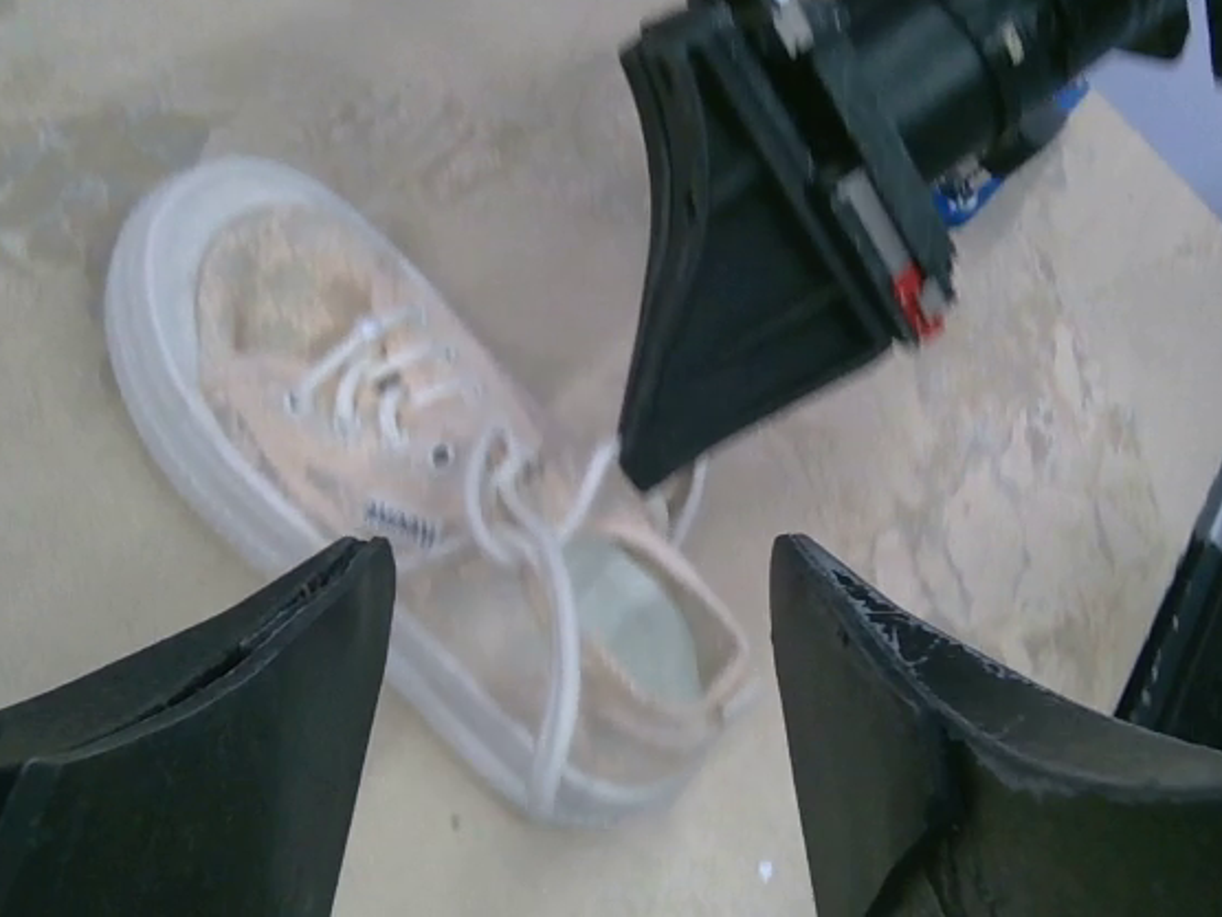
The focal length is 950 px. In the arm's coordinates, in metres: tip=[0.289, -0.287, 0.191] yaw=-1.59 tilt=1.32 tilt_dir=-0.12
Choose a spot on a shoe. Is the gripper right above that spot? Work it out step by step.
Shoe: pixel (330, 412)
Going straight down, the gripper lands at: (385, 719)
Error right in the image ~ -0.034 m
Error up in the image ~ 0.076 m
Image right, in the arm's axes = (cos(yaw), sin(yaw)) = (cos(-1.59), sin(-1.59)) = (-0.019, -1.000)
Image up, in the arm's axes = (-sin(yaw), cos(yaw)) = (1.000, -0.019)
Move = error right * image right + error up * image up = -0.034 * (-0.019, -1.000) + 0.076 * (1.000, -0.019) = (0.077, 0.033) m
Target = tip + move = (0.289, -0.287) + (0.077, 0.033) = (0.366, -0.254) m
Length of the move = sqrt(0.077**2 + 0.033**2) = 0.084 m
Lined up (within 0.02 m)? 0.084 >= 0.02, so no
